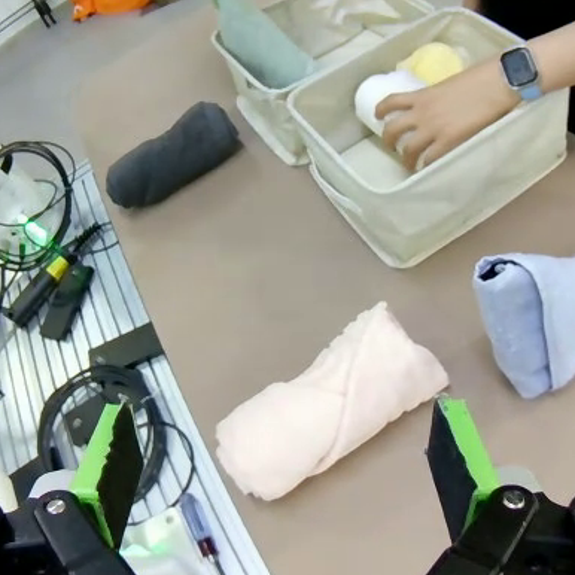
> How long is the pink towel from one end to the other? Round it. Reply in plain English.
around 21 cm
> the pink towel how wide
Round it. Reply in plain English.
My estimate is 9 cm.
